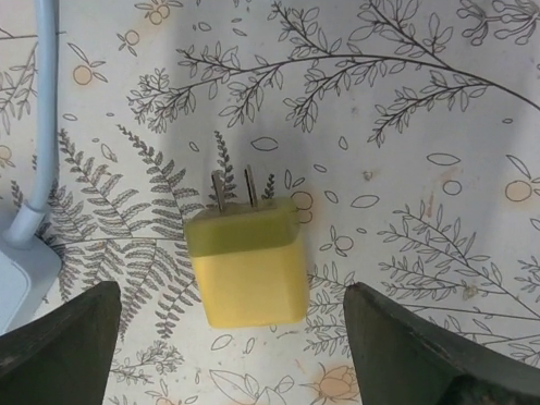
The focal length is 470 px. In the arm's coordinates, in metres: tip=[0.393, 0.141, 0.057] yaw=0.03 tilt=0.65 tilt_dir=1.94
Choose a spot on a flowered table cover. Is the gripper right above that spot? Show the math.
Flowered table cover: pixel (449, 101)
Going straight down, the gripper lands at: (249, 265)
Error right in the image ≈ 0.067 m
Error up in the image ≈ 0.057 m
Image right, in the arm's axes = (cos(yaw), sin(yaw)) = (cos(0.03), sin(0.03)) = (1.000, 0.030)
Image up, in the arm's axes = (-sin(yaw), cos(yaw)) = (-0.030, 1.000)
Move = error right × image right + error up × image up = 0.067 × (1.000, 0.030) + 0.057 × (-0.030, 1.000) = (0.065, 0.059) m
New position = tip + move = (0.393, 0.141) + (0.065, 0.059) = (0.458, 0.200) m
Distance to move = √(0.065² + 0.059²) = 0.088 m
Lined up (within 0.02 m)? 0.088 ≥ 0.02, so no
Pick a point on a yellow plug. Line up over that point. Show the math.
Yellow plug: pixel (244, 237)
Going straight down, the gripper lands at: (249, 265)
Error right in the image ≈ -0.003 m
Error up in the image ≈ 0.010 m
Image right, in the arm's axes = (cos(yaw), sin(yaw)) = (cos(0.03), sin(0.03)) = (1.000, 0.030)
Image up, in the arm's axes = (-sin(yaw), cos(yaw)) = (-0.030, 1.000)
Move = error right × image right + error up × image up = -0.003 × (1.000, 0.030) + 0.010 × (-0.030, 1.000) = (-0.003, 0.010) m
New position = tip + move = (0.393, 0.141) + (-0.003, 0.010) = (0.390, 0.151) m
Distance to move = √((-0.003)² + 0.010²) = 0.010 m
Lined up before the move (within 0.02 m)? 0.010 < 0.02, so yes
